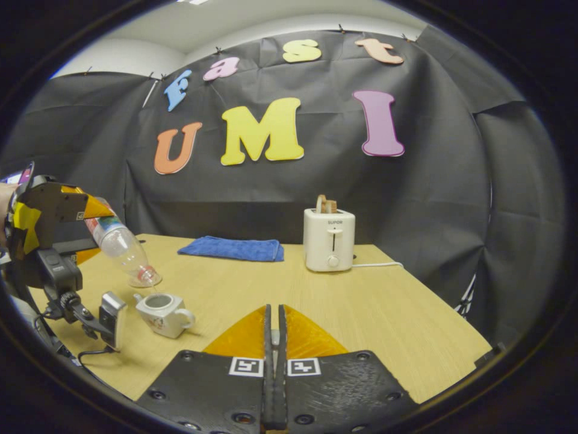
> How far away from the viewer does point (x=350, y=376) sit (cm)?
The camera is 4.9 cm from point (x=350, y=376).
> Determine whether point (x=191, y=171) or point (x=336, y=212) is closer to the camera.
Point (x=336, y=212), it seems.
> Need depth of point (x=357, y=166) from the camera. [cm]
66.8 cm or so.
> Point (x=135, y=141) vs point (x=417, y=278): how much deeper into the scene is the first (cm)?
Around 38.8 cm deeper.
